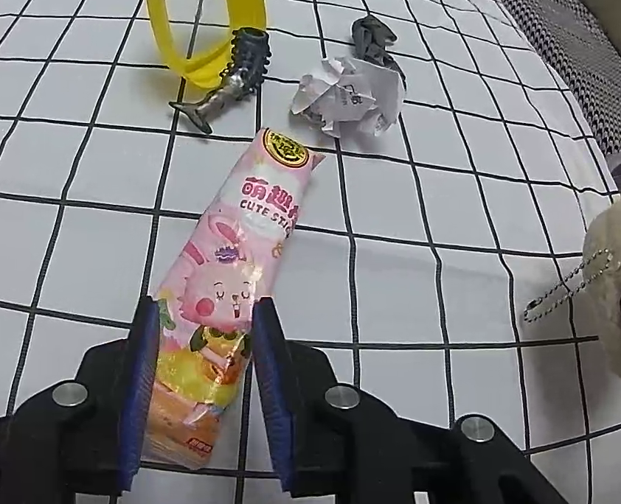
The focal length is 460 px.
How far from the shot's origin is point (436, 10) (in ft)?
1.051

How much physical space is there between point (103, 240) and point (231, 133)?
0.259 feet

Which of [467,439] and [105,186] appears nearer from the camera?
[467,439]

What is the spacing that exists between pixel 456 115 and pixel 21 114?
0.238 meters

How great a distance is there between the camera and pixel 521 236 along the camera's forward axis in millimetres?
216

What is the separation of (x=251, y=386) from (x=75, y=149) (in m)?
0.126

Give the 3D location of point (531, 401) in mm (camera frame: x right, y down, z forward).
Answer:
(98, 65, 172)

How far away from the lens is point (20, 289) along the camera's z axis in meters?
0.140

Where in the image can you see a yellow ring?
(206, 13)

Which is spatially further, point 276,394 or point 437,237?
point 437,237

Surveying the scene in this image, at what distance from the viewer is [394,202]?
20.4 cm

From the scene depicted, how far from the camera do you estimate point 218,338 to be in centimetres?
12.4

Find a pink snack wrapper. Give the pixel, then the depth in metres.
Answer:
(243, 249), 0.139 metres

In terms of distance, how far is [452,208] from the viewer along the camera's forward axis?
0.213 m

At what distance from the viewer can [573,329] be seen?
0.643 feet

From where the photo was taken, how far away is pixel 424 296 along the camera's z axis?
7.24 inches

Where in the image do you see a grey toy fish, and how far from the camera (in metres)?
(239,72), 0.204 metres

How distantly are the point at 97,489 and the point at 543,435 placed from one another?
0.577 feet

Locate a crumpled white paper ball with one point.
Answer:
(349, 102)

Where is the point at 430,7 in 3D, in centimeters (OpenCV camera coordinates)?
(10.7, -19.1, 32.1)

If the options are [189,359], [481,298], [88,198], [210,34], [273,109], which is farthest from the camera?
[210,34]
